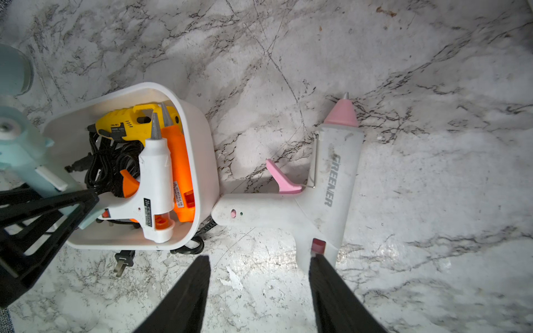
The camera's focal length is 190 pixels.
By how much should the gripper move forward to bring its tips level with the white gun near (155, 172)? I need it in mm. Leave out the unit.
97

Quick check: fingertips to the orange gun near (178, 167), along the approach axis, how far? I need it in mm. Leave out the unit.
110

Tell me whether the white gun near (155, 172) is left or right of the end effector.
left

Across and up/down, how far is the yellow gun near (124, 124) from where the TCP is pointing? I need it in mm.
left 165 and up 26

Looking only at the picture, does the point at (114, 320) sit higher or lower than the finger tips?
lower

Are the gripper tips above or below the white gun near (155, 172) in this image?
below

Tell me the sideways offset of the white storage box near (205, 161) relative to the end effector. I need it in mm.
left 61

